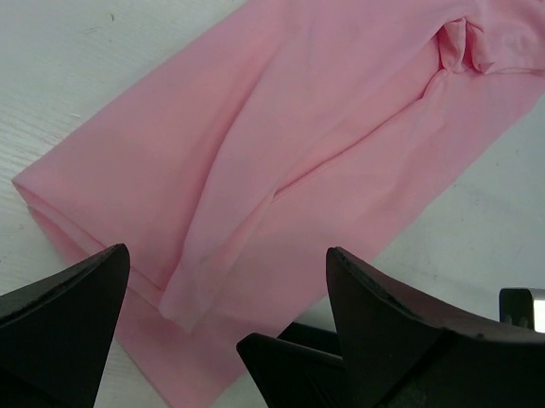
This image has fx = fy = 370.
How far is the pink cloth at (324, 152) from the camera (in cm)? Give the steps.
True size ≈ 22.8 cm
Edge pixels: (223, 22), (392, 239)
Size in pixels = sqrt((392 - 223)^2 + (239 - 22)^2) = 275 px
Distance from the camera = focal length * true size / size in pixels = 370 * 22.8 / 275 = 30.7 cm
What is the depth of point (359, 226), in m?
0.317
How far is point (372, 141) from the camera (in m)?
0.323
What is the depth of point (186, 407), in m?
0.253
